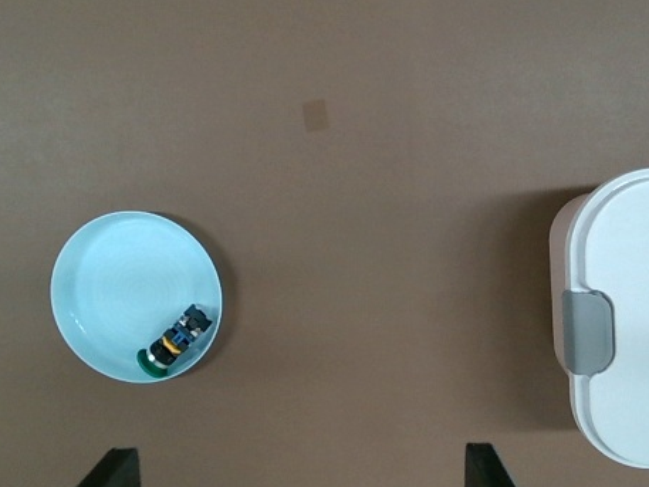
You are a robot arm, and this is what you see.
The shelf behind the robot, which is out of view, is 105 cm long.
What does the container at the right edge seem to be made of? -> Plastic, by the look of it
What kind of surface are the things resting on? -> A plain brown flat surface
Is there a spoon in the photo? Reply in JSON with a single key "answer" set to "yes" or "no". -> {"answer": "no"}
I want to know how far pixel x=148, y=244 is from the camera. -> 0.590 meters
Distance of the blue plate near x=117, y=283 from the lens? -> 0.600 meters
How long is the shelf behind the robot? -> The shelf behind the robot is 105 cm long.
